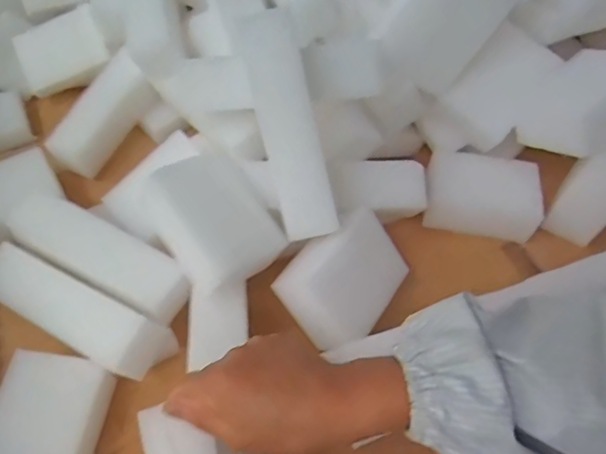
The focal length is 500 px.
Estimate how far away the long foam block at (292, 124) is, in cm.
43.7
